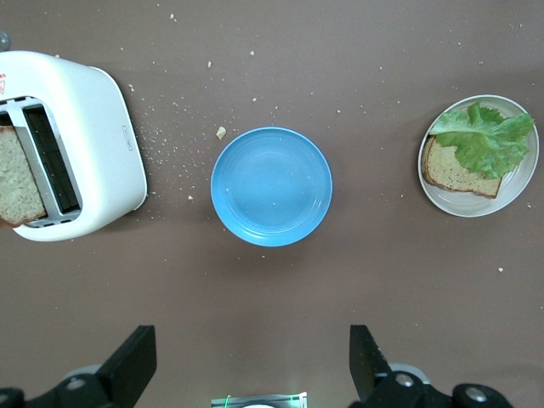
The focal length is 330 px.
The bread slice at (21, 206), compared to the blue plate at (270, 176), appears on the left side in the image.
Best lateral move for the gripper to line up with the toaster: left.
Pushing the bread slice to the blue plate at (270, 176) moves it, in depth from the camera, farther
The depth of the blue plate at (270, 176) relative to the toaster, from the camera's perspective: farther.
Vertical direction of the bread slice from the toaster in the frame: down
